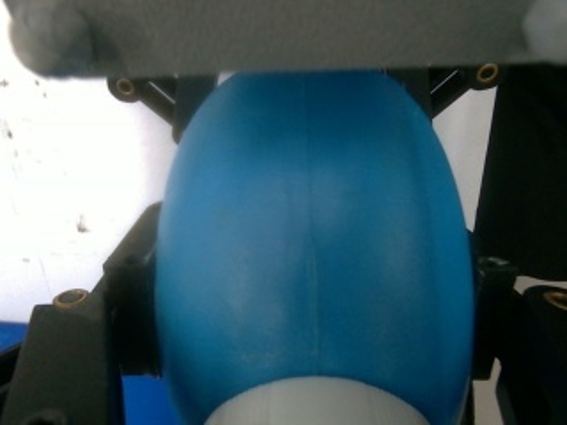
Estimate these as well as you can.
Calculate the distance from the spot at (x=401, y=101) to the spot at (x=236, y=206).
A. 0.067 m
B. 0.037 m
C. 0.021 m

B

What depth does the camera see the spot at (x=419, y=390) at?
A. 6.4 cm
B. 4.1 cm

A

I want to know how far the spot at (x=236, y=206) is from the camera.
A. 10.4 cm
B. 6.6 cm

B

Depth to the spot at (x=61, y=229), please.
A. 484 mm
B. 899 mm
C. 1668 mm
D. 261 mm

D

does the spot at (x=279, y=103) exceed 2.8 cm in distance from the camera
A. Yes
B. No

A

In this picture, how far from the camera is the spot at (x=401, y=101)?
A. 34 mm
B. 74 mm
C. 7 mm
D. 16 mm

B

